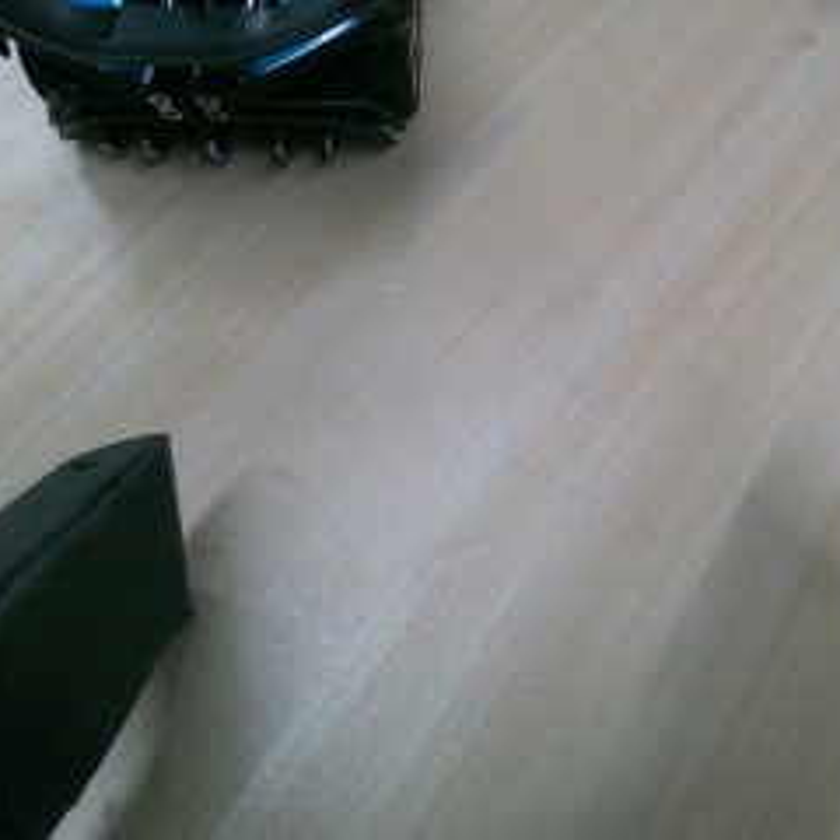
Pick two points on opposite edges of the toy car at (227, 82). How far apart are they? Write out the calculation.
Actual size ≈ 6.3 cm
Edges: (33, 82), (418, 82)
Size in the image = 418 - 33 = 385 px
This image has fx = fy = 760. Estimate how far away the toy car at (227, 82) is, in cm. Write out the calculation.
Depth = focal length · actual size / size in the image = 760 · 6.3 / 385 = 12.4 cm
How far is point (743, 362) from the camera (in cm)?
11.8
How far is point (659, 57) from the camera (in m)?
0.151
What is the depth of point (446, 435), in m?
0.111
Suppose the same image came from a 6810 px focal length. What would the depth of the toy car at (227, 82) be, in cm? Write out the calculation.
Depth = focal length · actual size / size in the image = 6810 · 6.3 / 385 = 111.4 cm
